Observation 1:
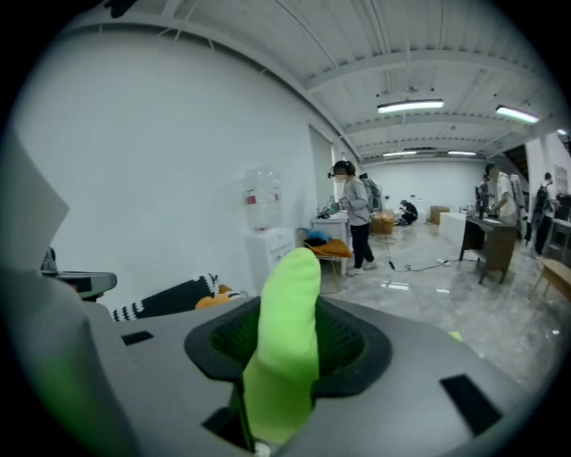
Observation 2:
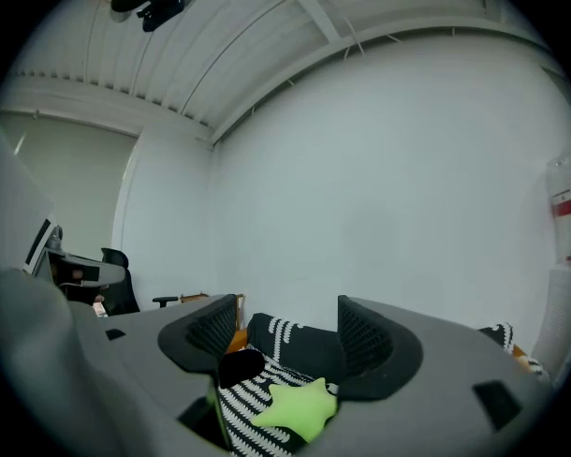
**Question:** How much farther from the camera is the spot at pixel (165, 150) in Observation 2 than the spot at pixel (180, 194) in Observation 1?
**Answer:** 58 centimetres

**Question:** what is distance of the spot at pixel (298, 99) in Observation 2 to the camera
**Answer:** 99 centimetres

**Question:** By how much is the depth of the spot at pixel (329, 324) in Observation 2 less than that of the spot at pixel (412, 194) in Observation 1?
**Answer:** 344 centimetres

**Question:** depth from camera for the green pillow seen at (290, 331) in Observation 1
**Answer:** 9 centimetres

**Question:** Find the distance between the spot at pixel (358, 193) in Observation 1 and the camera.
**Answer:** 144 centimetres

